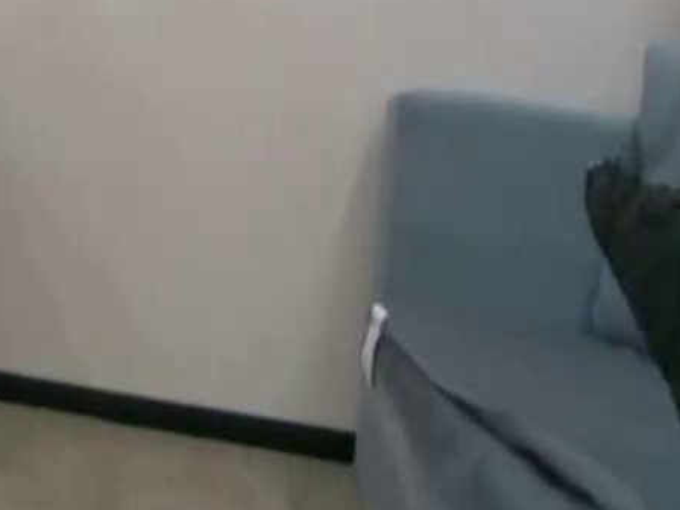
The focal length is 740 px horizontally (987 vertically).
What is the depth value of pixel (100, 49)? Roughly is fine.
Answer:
1.4 m
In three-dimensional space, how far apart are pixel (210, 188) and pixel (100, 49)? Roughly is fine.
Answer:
0.3 m
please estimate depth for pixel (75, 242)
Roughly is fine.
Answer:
1.4 m
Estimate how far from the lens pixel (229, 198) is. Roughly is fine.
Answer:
1.5 m
